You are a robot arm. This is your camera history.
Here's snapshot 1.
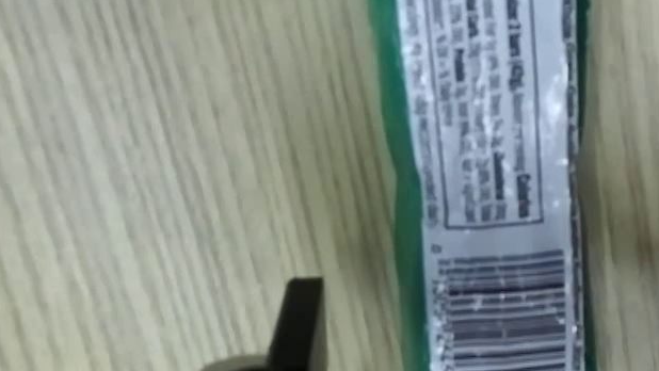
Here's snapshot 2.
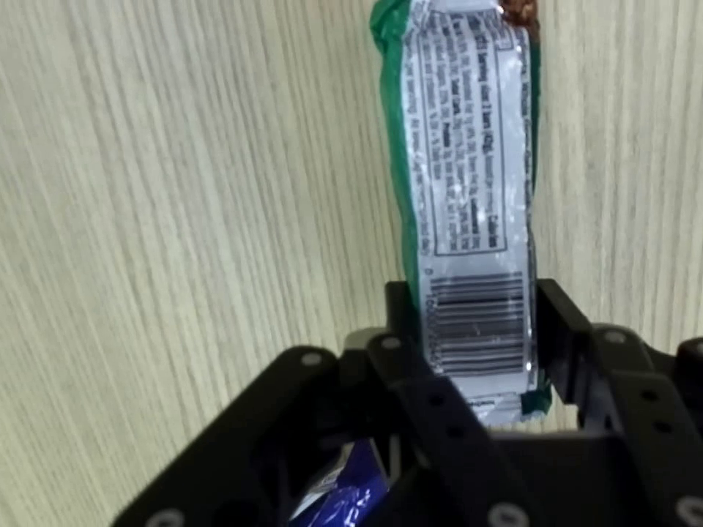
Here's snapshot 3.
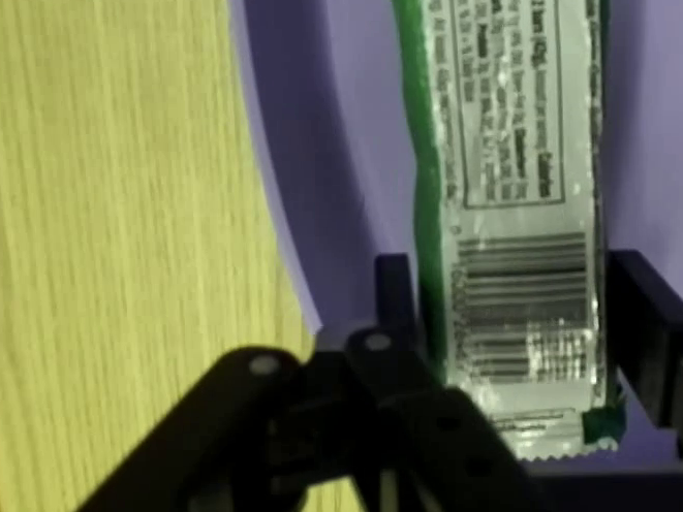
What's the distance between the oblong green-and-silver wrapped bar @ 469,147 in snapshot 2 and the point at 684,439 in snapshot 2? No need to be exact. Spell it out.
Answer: Eighty-five millimetres.
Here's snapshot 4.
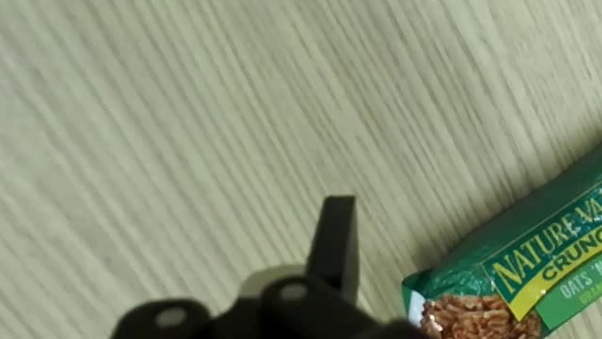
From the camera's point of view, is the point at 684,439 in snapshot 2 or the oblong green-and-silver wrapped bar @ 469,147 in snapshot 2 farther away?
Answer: The oblong green-and-silver wrapped bar @ 469,147 in snapshot 2.
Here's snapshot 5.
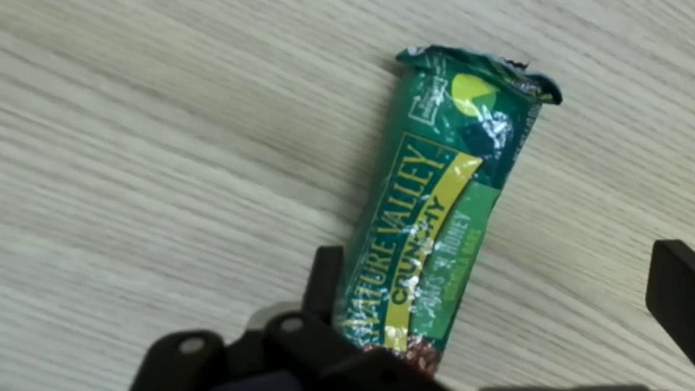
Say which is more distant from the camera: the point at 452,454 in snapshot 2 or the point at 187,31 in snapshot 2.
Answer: The point at 187,31 in snapshot 2.
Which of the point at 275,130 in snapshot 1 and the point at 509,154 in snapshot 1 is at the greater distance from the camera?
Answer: The point at 275,130 in snapshot 1.
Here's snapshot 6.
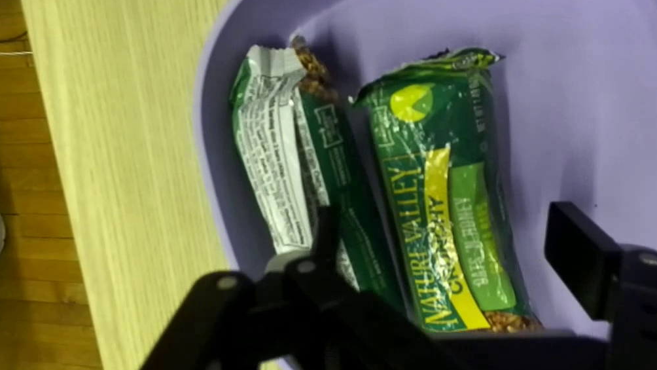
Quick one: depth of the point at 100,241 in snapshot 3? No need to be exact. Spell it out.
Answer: Two hundred sixteen millimetres.
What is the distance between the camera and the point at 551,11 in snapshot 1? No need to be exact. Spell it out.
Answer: One hundred thirty-eight millimetres.
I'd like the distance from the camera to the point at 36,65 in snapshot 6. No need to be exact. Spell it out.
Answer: Two hundred thirty-two millimetres.
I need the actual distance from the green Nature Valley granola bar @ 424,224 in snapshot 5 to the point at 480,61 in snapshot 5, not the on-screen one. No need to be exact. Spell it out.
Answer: Fifty-one millimetres.
